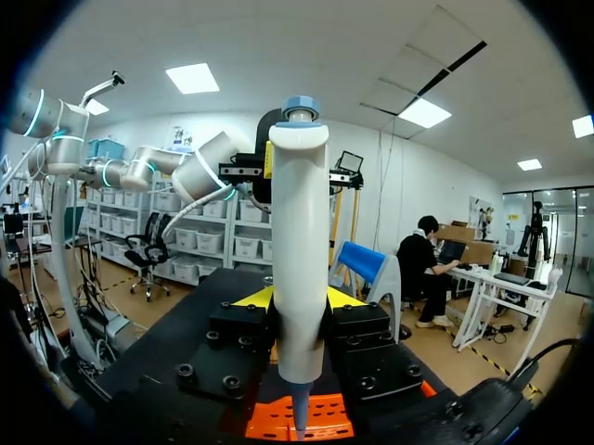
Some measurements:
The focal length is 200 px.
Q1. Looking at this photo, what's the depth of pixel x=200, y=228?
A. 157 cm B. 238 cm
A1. B

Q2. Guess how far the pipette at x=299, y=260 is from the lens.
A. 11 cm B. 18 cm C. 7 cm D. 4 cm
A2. C

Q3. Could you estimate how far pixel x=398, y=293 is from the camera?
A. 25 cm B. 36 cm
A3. B

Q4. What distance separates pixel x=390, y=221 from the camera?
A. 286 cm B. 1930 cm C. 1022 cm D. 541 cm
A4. A

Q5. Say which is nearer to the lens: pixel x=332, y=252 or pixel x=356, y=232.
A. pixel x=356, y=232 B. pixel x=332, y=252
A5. B

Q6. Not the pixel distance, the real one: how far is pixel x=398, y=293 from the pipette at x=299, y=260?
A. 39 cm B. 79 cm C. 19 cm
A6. A

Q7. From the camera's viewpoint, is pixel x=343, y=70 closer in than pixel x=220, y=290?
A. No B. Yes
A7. A

